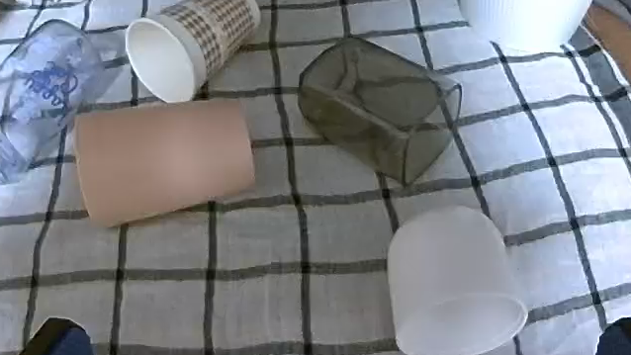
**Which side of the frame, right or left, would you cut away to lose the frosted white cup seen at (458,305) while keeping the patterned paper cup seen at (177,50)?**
Right

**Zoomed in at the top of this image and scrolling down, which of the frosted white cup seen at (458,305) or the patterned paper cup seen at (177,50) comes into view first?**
The patterned paper cup

